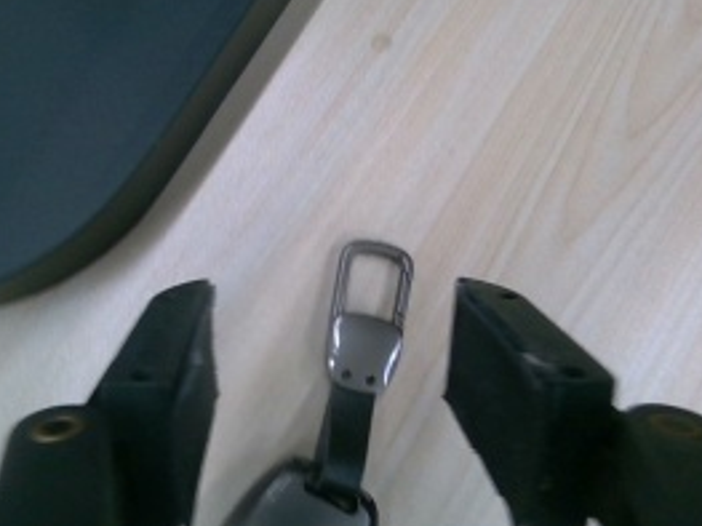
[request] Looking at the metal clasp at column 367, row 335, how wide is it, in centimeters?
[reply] 2.1 cm
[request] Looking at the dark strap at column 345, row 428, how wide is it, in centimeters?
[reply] 1.3 cm
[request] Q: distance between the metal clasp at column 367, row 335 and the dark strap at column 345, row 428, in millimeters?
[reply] 26 mm
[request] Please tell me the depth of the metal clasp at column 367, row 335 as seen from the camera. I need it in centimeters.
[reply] 15.8 cm
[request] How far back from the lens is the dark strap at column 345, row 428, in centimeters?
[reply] 15.3 cm
